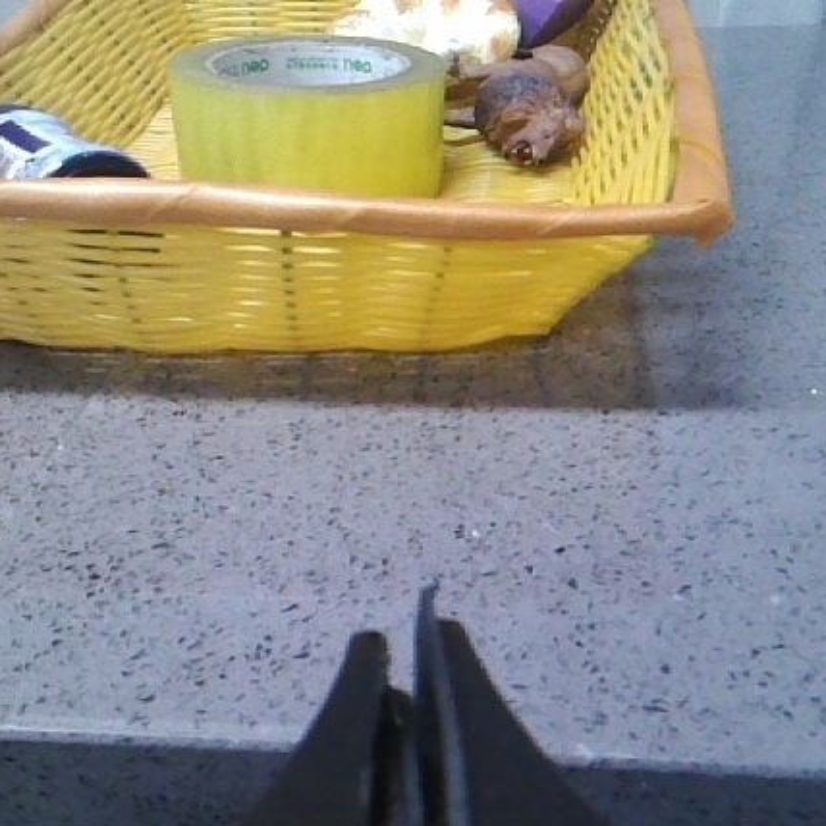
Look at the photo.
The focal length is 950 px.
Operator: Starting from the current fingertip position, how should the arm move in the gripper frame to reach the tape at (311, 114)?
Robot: left by 34 mm; up by 60 mm; forward by 263 mm
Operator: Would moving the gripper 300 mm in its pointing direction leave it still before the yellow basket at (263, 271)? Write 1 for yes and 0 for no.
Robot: 0
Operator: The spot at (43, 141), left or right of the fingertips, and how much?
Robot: left by 117 mm
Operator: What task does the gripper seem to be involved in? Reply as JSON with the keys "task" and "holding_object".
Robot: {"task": "probably picking items from or placing items into a container on the counter", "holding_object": false}
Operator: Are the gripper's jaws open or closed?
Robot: The gripper's jaws look closed or very nearly closed.
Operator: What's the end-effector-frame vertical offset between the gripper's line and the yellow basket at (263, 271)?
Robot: up by 25 mm
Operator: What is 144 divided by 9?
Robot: 16
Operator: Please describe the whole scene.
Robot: A yellow woven basket with an orange-brown rim sits on a speckled grey countertop. Inside it are a roll of yellowish tape, a brown animal-like figure, and a few other items that are only partly visible. A dark gripper points in from the bottom of the view, with bare counter between it and the basket.
